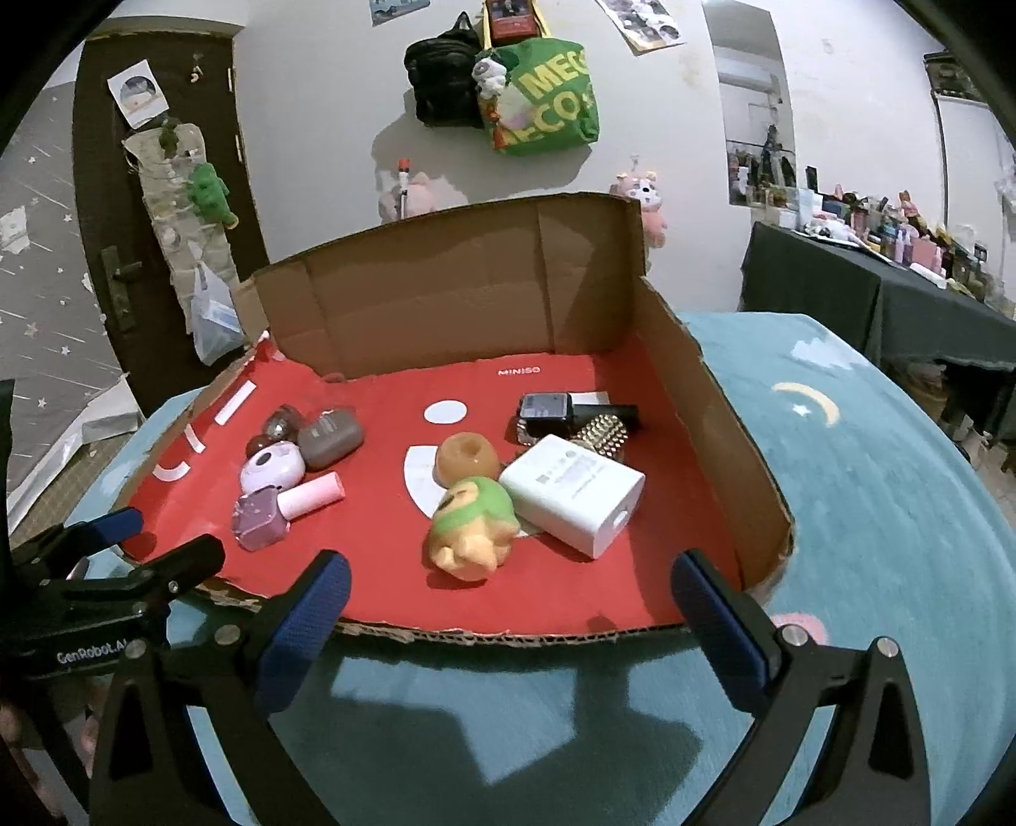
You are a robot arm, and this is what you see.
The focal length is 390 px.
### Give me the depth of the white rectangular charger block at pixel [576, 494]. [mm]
That's 172 mm.

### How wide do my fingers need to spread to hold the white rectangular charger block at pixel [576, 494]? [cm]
Approximately 6.3 cm.

